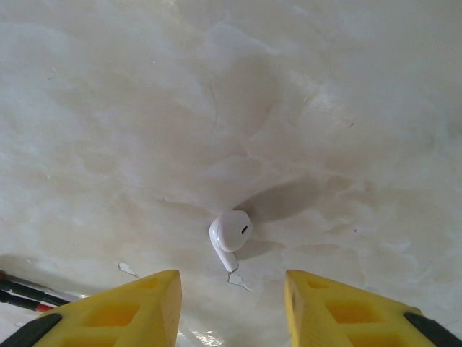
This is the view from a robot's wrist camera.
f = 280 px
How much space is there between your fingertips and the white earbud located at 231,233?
Roughly 2.0 cm

